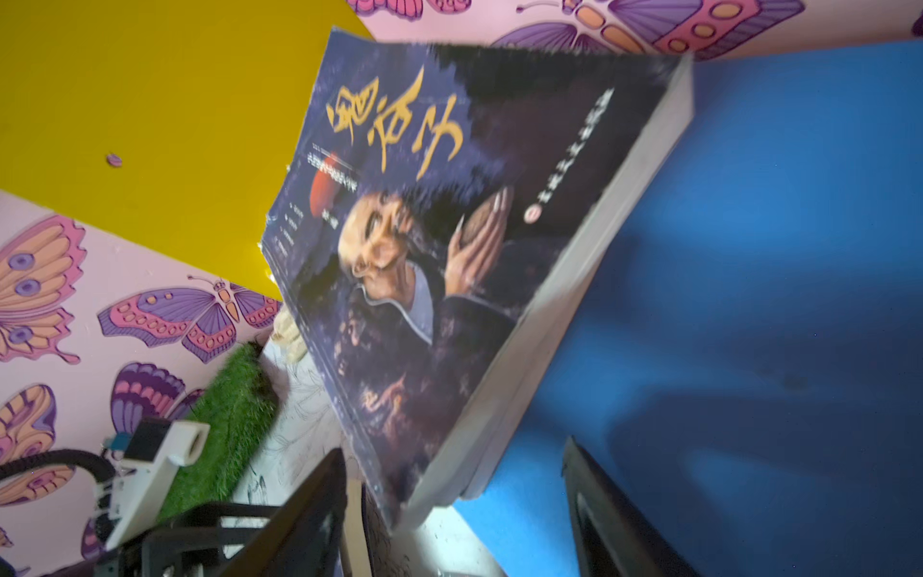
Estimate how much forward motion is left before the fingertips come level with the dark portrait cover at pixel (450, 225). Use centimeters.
The dark portrait cover at pixel (450, 225) is 5 centimetres ahead.
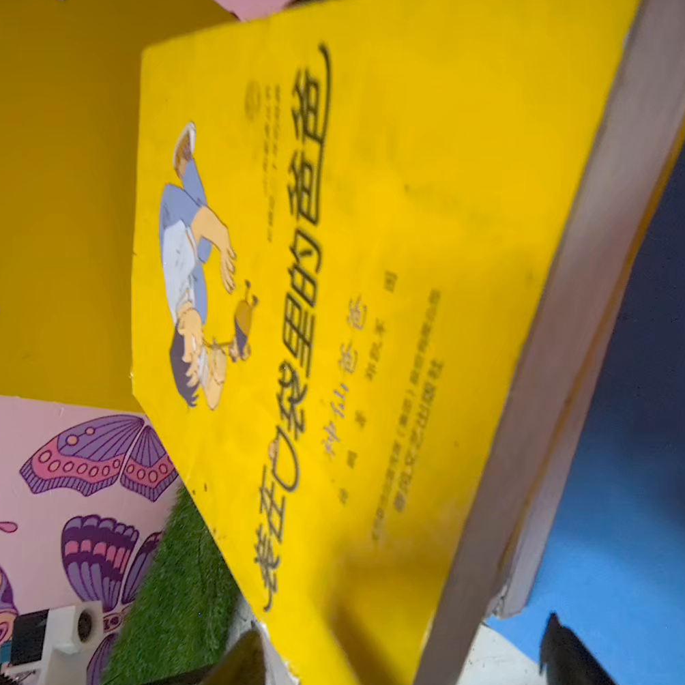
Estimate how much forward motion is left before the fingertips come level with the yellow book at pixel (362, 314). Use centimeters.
The yellow book at pixel (362, 314) is 3 centimetres ahead.
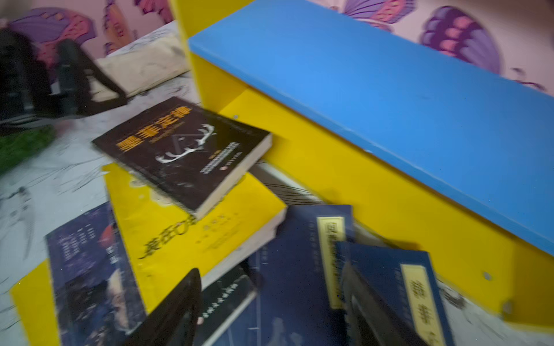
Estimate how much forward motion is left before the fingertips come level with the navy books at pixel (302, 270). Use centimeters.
The navy books at pixel (302, 270) are 9 centimetres ahead.
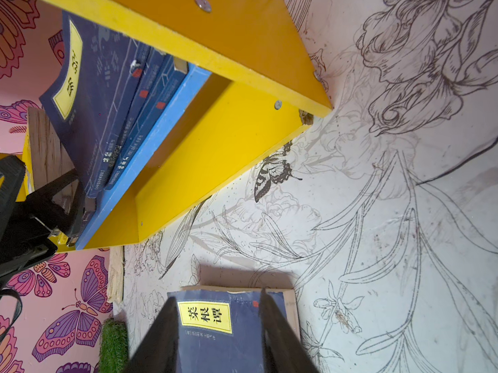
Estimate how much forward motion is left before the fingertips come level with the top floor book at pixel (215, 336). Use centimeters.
The top floor book at pixel (215, 336) is 11 centimetres ahead.
